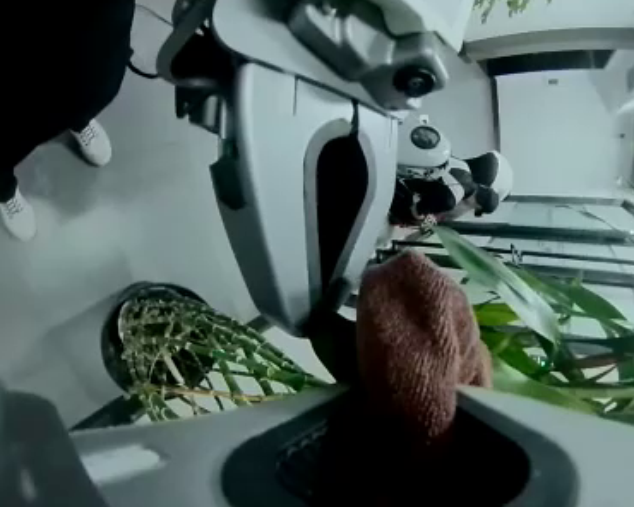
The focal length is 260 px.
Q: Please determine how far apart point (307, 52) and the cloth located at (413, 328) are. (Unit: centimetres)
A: 10.1 centimetres
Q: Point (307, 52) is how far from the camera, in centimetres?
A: 7.6 centimetres
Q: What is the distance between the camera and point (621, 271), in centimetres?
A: 84.5 centimetres
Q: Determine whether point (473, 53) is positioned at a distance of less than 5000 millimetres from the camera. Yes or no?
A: Yes
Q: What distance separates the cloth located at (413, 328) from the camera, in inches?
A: 3.2 inches
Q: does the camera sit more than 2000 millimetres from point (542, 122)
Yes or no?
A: Yes
